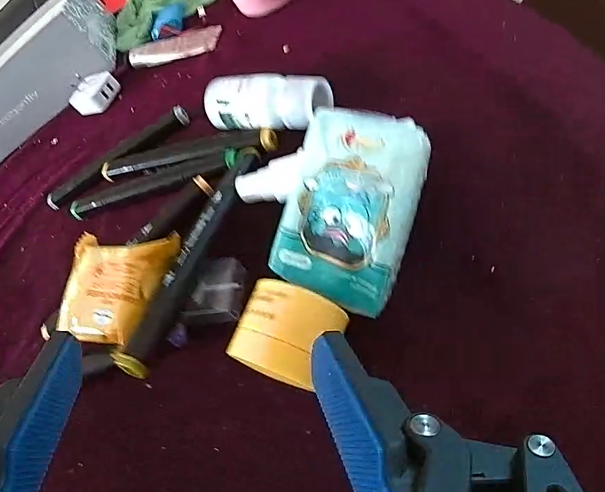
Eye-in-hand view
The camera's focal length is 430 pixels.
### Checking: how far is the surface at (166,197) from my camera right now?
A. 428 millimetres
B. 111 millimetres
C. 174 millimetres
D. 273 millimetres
D. 273 millimetres

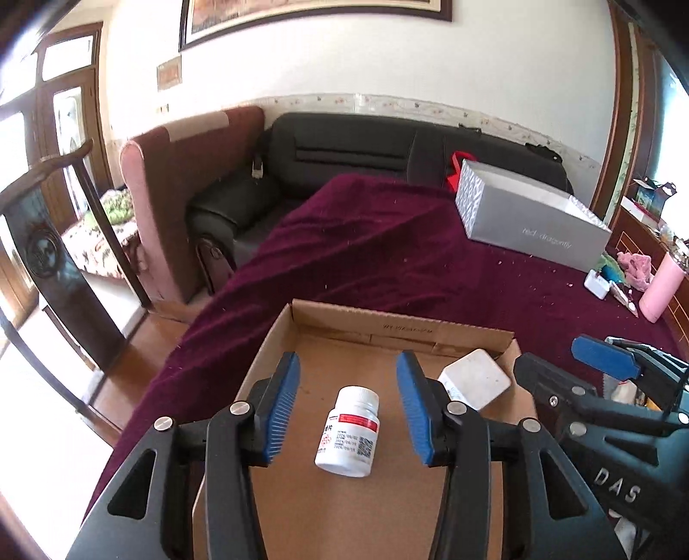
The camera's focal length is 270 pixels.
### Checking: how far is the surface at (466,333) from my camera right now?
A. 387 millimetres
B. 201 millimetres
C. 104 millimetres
B. 201 millimetres

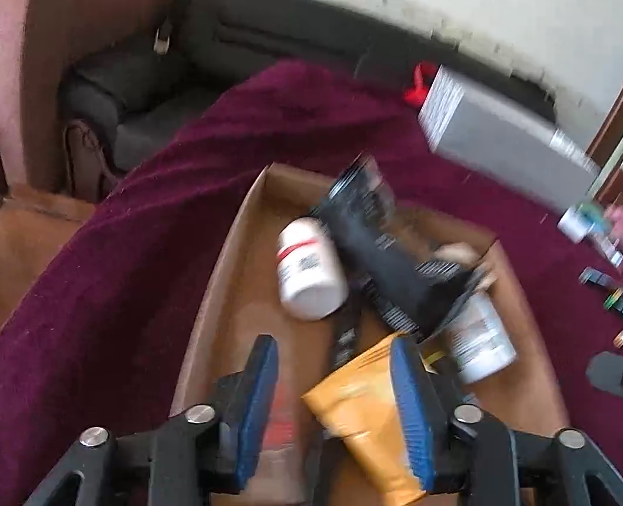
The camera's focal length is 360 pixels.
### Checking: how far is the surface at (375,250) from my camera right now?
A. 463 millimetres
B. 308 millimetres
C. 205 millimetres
C. 205 millimetres

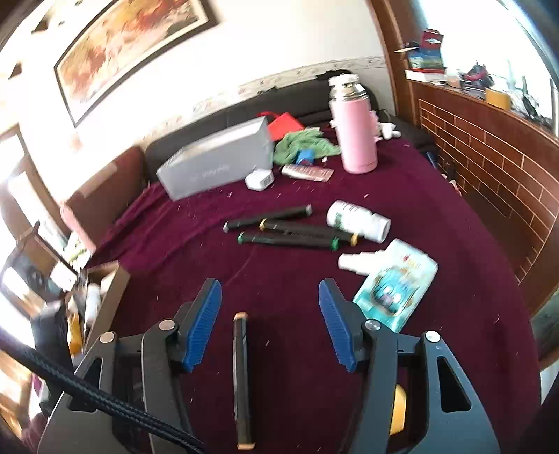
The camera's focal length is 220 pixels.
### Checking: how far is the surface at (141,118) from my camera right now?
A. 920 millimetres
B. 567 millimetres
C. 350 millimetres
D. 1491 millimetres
D. 1491 millimetres

